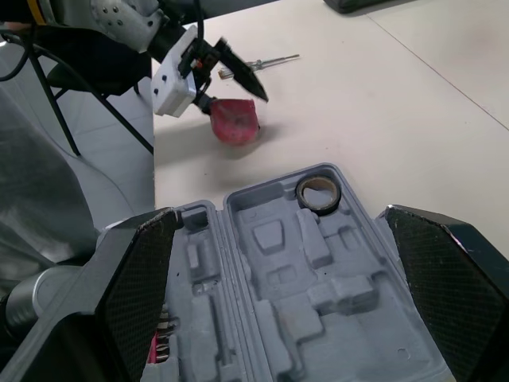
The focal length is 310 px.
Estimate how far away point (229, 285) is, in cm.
25.4
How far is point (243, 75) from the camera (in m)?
0.369
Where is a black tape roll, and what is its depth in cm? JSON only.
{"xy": [316, 182], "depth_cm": 31.7}
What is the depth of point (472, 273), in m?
0.063
